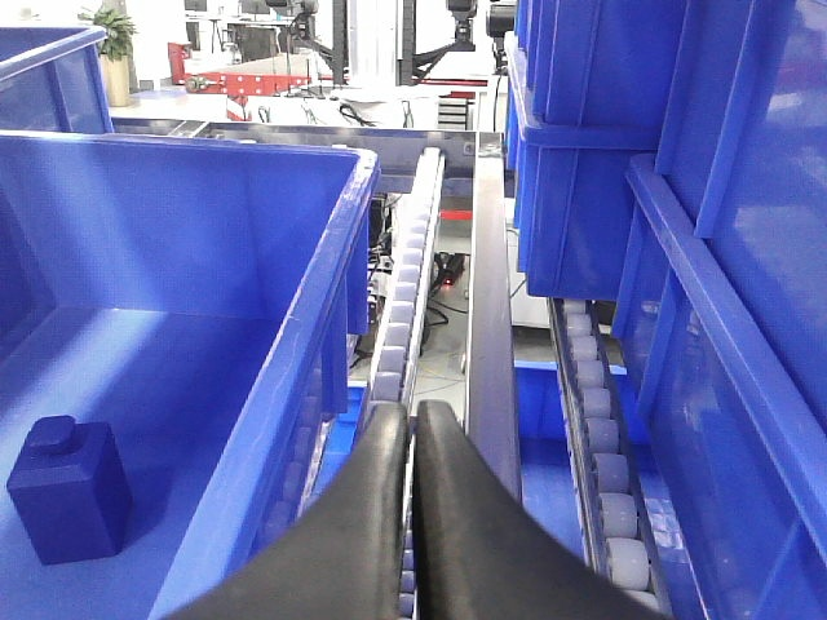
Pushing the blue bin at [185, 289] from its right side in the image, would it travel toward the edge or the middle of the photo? the edge
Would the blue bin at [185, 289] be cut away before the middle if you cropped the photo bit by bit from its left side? yes
